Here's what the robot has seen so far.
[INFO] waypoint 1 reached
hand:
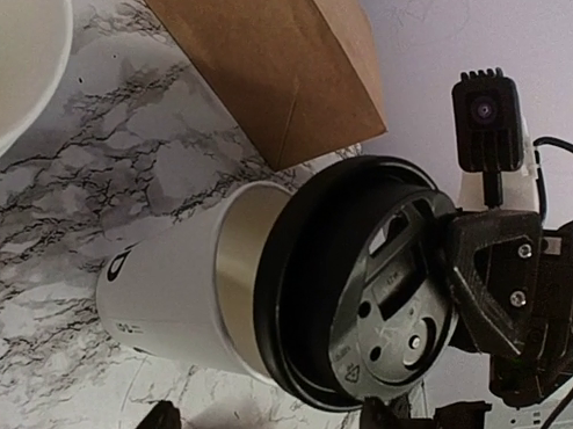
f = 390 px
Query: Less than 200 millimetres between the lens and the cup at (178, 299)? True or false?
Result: True.
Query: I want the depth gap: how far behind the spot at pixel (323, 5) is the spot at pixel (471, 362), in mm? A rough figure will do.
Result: Looks like 352 millimetres.
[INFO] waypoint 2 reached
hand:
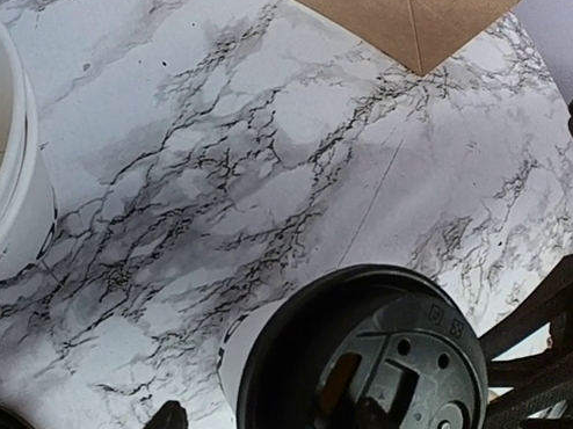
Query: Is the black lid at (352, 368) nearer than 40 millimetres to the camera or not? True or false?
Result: False.
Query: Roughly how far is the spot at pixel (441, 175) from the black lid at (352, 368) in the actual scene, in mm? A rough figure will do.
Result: That's roughly 232 millimetres.
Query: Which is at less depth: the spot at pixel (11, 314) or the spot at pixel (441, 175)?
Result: The spot at pixel (11, 314) is closer to the camera.
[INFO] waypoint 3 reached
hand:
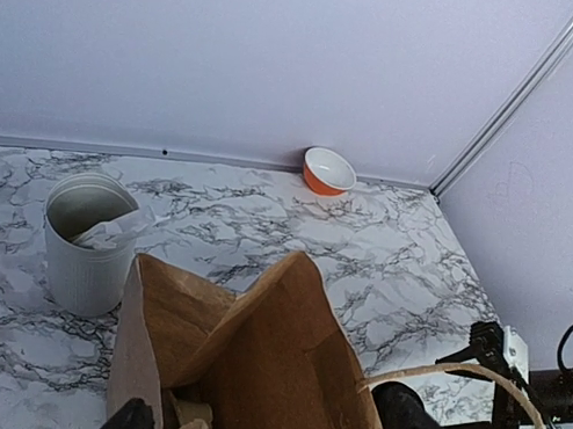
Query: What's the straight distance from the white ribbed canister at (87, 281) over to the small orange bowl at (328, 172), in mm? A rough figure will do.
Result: 560 millimetres or so.
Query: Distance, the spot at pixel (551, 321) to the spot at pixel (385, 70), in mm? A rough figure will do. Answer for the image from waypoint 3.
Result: Roughly 681 millimetres in a straight line.
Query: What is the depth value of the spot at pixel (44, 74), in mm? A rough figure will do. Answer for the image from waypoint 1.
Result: Maybe 75 millimetres.
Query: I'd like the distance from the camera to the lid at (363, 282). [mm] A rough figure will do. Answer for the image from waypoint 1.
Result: I'd say 99 millimetres.
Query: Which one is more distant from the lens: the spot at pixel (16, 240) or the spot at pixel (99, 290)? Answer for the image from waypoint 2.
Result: The spot at pixel (99, 290) is further.
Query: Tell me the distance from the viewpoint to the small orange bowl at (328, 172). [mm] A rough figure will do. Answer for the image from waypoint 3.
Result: Depth: 824 millimetres.
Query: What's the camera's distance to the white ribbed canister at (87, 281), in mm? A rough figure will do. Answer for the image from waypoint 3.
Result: The depth is 383 millimetres.
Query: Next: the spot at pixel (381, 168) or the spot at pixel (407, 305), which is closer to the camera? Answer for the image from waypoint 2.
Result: The closer one is the spot at pixel (407, 305).
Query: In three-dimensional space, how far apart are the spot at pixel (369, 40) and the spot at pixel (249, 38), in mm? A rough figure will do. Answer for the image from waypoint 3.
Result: I get 216 millimetres.
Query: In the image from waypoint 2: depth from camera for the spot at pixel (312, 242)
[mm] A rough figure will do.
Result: Its depth is about 236 millimetres.
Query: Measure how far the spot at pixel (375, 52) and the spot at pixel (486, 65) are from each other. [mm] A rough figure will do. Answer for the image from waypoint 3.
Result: 298 millimetres
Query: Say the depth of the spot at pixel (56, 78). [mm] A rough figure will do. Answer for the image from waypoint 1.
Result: Close to 77 millimetres.
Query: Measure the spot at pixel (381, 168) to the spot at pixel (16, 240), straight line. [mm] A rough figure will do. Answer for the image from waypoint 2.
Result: 226 millimetres
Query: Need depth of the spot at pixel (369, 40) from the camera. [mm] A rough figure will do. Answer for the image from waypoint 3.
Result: The depth is 640 millimetres.
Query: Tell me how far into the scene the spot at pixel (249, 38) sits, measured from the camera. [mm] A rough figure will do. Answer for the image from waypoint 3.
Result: The spot at pixel (249, 38) sits about 581 millimetres away.
